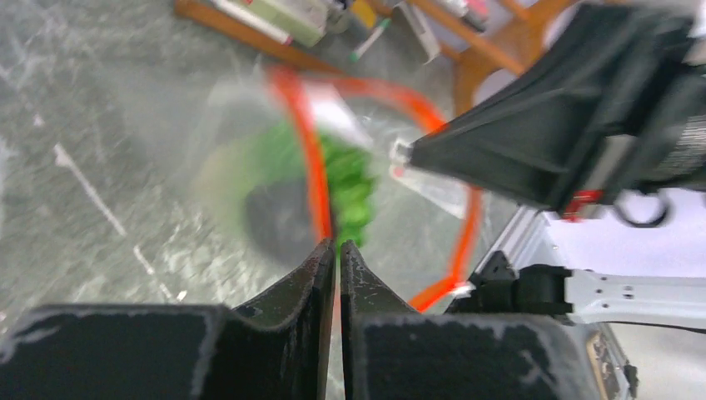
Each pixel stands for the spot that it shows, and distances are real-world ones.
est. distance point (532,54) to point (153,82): 53.4 cm
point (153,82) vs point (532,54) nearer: point (153,82)
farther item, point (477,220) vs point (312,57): point (477,220)
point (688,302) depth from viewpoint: 39.8 cm
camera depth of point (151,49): 38.3 cm
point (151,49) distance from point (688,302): 65.5 cm
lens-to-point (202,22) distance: 40.4 cm
